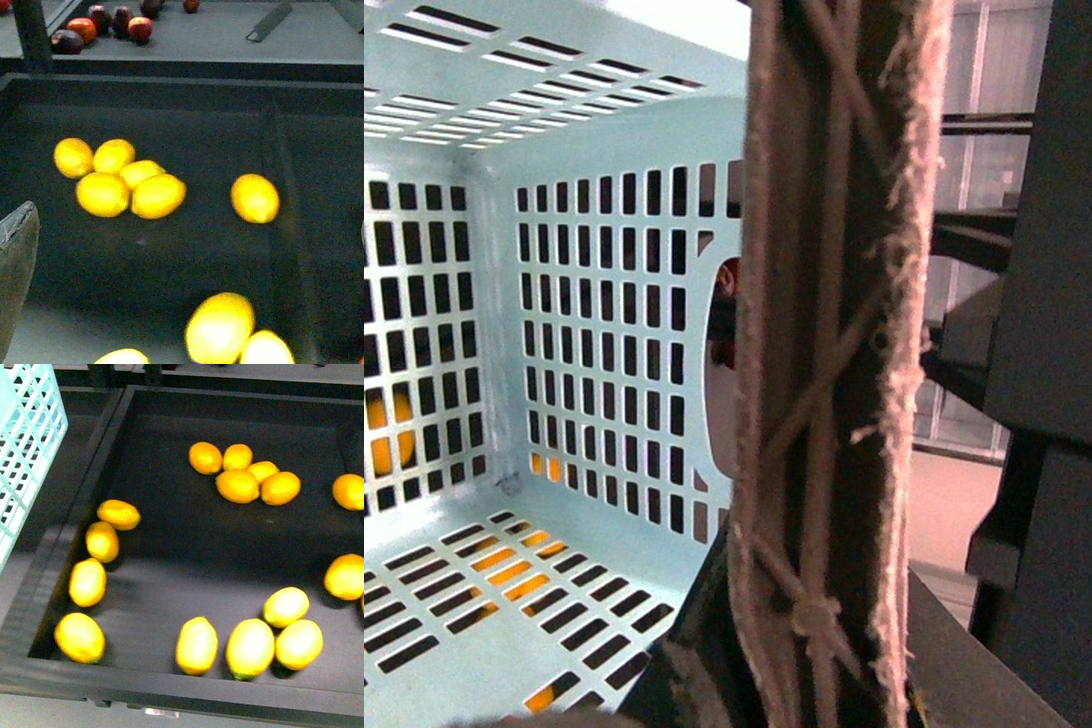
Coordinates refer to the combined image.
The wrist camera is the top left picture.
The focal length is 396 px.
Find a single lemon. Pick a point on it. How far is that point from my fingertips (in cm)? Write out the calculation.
Where the fingertips would meet: at (199, 219), depth ≈ 10.0 cm
Single lemon: at (256, 198), depth ≈ 59.0 cm
Ahead = object depth - fingertip depth = 59.0 - 10.0 = 49.0 cm
Right of the fingertips ≈ 12.4 cm
Down from the fingertips ≈ 7.9 cm
Total distance = sqrt(ahead^2 + right^2 + down^2) = sqrt(49.0^2 + 12.4^2 + 7.9^2) = 51.2 cm
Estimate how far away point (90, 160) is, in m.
0.710
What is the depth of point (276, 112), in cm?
78.8
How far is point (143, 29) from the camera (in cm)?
123.0
